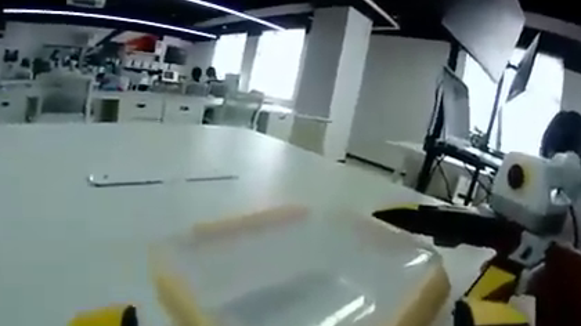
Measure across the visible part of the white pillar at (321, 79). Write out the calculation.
Physical span: about 108.7 cm
Opposite edges: (299, 75), (360, 86)
Span in the image = sqrt((360 - 299)^2 + (86 - 75)^2) = 62 px
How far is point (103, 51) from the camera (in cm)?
488.8
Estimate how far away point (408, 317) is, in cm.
14.2
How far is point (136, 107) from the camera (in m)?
2.17
